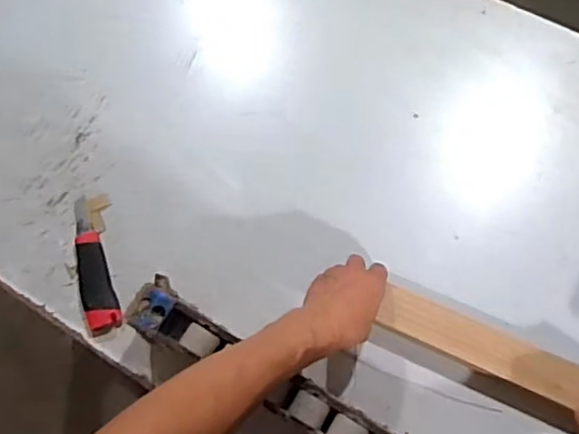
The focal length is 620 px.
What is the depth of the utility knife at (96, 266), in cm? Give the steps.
Edges: (85, 196), (105, 335)
Physical size across the line of sight ≈ 17.1 cm
Apparent size = √((105 - 85)² + (335 - 196)²) = 140 px
Distance from the camera = focal length × physical size / apparent size = 620 × 17.1 / 140 = 75.7 cm
